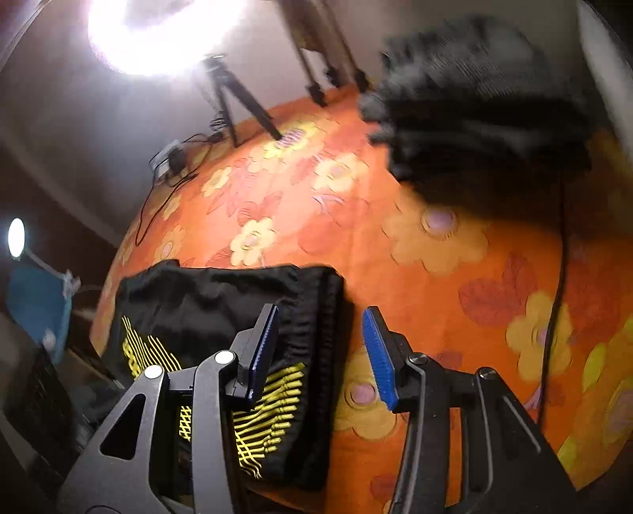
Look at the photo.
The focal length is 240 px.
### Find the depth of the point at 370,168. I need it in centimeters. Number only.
26.4

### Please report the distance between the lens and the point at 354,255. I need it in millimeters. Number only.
216

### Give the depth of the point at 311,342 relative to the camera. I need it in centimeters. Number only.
16.7

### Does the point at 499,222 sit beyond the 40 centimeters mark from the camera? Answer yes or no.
no

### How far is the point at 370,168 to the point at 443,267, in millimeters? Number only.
144

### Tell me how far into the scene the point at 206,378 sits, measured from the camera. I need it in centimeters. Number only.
6.5

